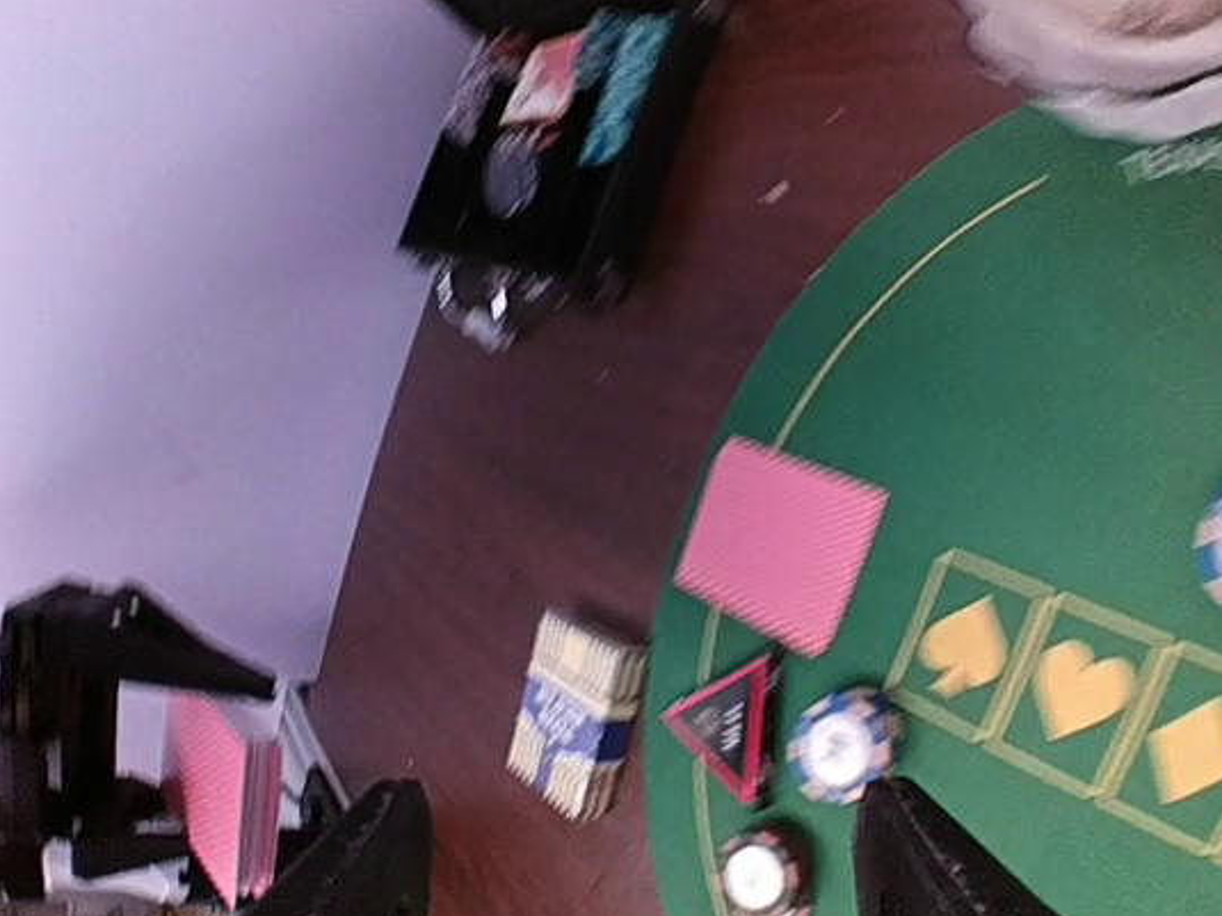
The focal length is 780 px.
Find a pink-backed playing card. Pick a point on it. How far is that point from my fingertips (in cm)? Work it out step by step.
Where the fingertips would meet: pixel (642, 827), depth ~ 9.2 cm
Pink-backed playing card: pixel (784, 531), depth ~ 31.5 cm
Ahead = object depth - fingertip depth = 31.5 - 9.2 = 22.3 cm
Right of the fingertips ~ 6.2 cm
Down from the fingertips ~ -0.5 cm
Total distance = sqrt(ahead**2 + right**2 + down**2) = sqrt(22.3**2 + 6.2**2 + (-0.5)**2) = 23.2 cm
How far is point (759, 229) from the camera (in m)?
0.370
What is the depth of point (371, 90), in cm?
61.7
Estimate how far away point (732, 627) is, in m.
0.324
